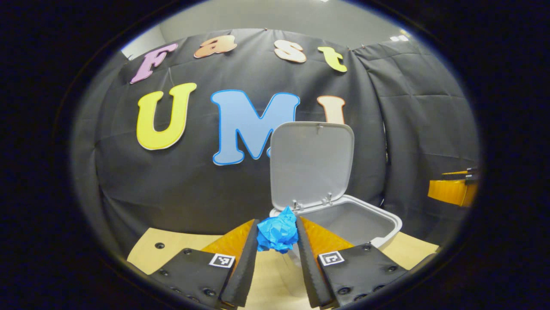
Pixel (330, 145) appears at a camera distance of 32 cm.
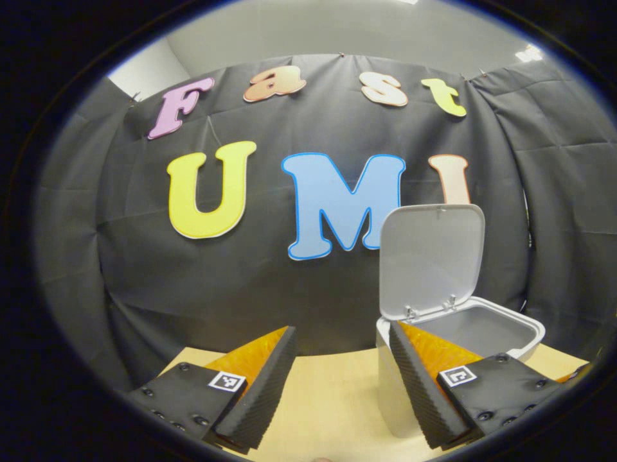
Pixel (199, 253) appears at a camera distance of 61 cm.
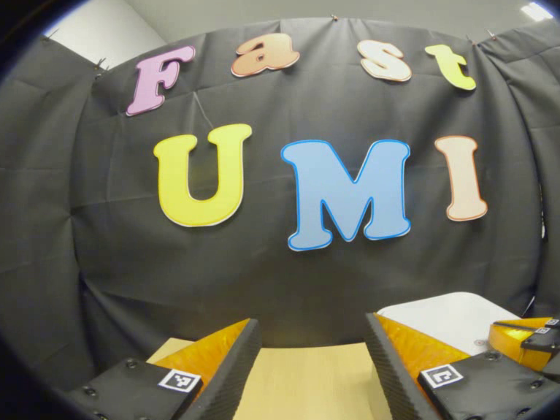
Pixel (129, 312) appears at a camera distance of 71 cm.
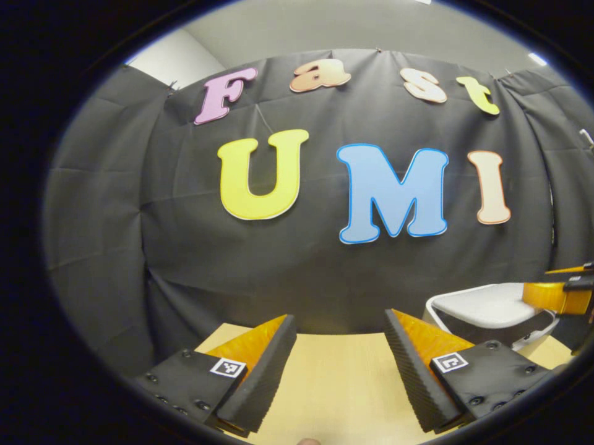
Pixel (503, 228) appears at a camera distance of 45 cm.
